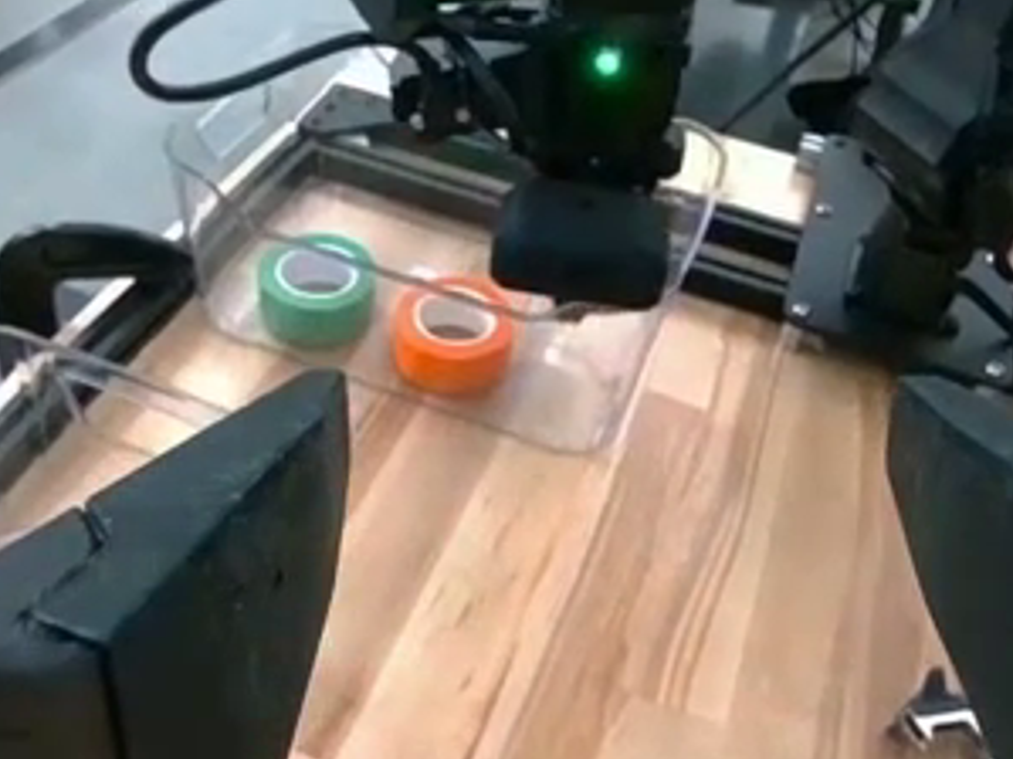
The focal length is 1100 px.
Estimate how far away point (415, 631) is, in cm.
45.7
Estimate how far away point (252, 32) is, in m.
2.64
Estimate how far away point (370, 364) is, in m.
0.58
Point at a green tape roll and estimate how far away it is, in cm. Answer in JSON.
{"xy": [309, 289], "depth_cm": 59.2}
